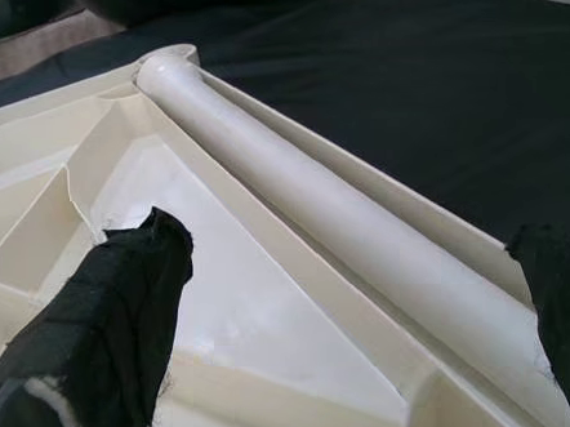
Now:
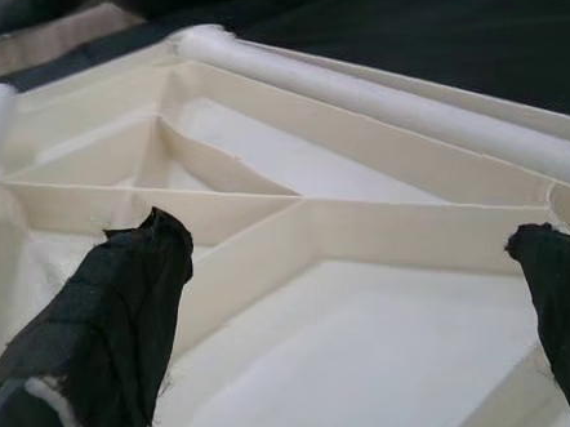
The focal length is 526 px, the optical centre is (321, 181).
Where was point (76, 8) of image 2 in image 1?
[58, 16]
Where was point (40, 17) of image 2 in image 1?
[20, 25]
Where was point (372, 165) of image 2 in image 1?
hidden
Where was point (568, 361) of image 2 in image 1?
on the gripper
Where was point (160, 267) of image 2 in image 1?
on the gripper
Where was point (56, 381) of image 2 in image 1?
on the gripper
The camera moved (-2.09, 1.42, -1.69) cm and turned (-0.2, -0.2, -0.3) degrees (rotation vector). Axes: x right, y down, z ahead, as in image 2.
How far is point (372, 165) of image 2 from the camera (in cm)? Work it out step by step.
In image 1: hidden, so can't triangulate
Depth by eye ≈ 29.4 cm
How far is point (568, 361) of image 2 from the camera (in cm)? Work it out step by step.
In image 1: it moves with the camera, so can't triangulate
Depth by eye ≈ 8.4 cm
